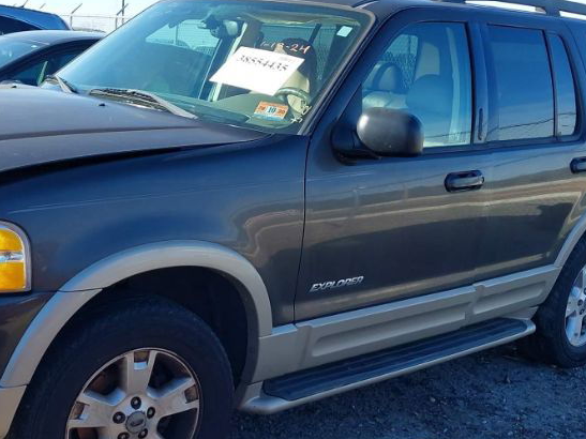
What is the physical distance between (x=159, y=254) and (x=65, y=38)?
5046mm

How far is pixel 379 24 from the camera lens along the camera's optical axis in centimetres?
411

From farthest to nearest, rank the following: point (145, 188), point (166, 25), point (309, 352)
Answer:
point (166, 25)
point (309, 352)
point (145, 188)

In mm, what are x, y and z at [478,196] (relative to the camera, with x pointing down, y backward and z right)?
(-105, -4500, 860)

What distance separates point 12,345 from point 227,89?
5.51 ft

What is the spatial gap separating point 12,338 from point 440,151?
2.28 metres

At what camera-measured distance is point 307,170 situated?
3673mm

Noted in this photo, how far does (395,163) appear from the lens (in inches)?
160

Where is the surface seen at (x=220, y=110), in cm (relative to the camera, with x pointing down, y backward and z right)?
(-46, -395, -31)

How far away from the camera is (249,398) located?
3.67 metres

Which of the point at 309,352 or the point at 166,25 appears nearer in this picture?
the point at 309,352

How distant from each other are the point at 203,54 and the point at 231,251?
1304 mm

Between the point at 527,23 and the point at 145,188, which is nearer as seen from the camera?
the point at 145,188

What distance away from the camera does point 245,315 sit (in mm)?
3572

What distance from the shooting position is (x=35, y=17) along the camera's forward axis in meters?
10.7

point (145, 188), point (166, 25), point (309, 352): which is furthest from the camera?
point (166, 25)

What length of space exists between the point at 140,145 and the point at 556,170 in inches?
103

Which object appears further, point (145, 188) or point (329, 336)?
point (329, 336)

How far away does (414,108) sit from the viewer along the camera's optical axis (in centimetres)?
426

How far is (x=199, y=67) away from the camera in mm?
4237

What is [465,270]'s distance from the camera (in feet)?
15.0

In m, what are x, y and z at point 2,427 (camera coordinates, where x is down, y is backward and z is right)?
(0.66, -2.86, -0.92)

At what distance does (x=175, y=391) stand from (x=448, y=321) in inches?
68.7
